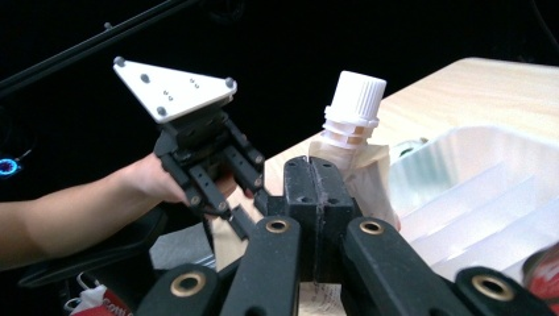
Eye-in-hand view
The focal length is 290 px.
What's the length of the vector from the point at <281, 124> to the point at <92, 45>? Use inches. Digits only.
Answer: 26.6
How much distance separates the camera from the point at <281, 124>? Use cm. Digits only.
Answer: 114.2
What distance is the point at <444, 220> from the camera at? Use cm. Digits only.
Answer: 26.4
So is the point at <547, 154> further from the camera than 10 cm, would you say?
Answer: Yes.
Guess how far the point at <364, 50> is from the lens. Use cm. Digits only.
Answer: 108.0
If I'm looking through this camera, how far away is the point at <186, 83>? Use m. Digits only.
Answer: 0.221
